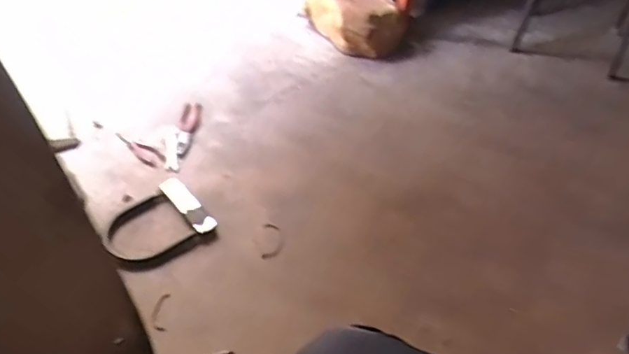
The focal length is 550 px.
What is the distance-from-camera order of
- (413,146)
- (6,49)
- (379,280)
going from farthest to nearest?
(6,49)
(413,146)
(379,280)

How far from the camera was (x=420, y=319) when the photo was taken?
1044 mm

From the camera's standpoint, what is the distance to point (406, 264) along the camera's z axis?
3.703 feet

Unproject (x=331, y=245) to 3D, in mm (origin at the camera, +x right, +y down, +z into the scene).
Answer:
(36, 144, 1161)

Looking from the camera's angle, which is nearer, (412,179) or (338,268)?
(338,268)

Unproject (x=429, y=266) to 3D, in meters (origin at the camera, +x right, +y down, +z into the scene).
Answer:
(0.233, 0.183, 1.127)

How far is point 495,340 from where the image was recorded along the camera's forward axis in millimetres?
1032

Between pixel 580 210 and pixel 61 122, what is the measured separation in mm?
1360

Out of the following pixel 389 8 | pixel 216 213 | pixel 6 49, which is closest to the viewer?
pixel 216 213

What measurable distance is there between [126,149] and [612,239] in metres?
1.169

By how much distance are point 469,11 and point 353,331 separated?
75.53 inches

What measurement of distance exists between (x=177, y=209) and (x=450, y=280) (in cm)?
59.7

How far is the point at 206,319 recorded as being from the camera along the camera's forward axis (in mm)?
1015

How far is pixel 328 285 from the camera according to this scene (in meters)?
1.080

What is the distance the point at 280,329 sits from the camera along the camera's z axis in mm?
1004

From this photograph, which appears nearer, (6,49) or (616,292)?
(616,292)

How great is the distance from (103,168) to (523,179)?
1.083 metres

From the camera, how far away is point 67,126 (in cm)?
141.5

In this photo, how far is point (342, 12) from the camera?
1817mm

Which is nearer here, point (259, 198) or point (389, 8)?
point (259, 198)

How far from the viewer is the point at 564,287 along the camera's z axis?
3.696 ft

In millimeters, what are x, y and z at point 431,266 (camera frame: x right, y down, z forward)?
(237, 183, 1127)

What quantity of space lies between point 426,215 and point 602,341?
0.410m
